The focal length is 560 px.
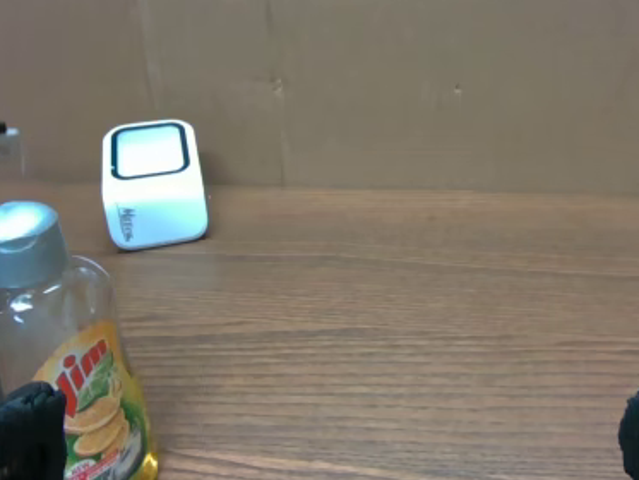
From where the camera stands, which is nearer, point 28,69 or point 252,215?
point 252,215

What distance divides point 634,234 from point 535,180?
122 millimetres

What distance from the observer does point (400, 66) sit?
567 millimetres

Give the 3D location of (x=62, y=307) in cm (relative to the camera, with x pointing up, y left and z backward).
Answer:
(-2.8, 10.6, -24.0)

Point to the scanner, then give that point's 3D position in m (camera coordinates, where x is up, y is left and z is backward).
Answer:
(153,186), at (0.050, 0.152, -0.522)

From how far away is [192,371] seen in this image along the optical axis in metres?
0.385

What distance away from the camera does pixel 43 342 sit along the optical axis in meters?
0.238

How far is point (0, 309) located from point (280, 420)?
17.0cm

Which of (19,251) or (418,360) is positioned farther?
(418,360)

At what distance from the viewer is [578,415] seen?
0.326 metres

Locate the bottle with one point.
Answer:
[62,376]

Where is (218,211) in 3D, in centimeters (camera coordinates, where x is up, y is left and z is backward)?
(3.1, 10.7, -60.6)

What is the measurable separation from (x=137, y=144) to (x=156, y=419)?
302 millimetres

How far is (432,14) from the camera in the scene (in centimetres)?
53.6

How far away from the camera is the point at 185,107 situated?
0.638 m

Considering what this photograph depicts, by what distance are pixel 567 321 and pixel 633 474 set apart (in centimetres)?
33.9

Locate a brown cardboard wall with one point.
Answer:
(535,42)

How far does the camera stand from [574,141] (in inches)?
22.32

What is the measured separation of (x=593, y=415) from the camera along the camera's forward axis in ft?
1.067
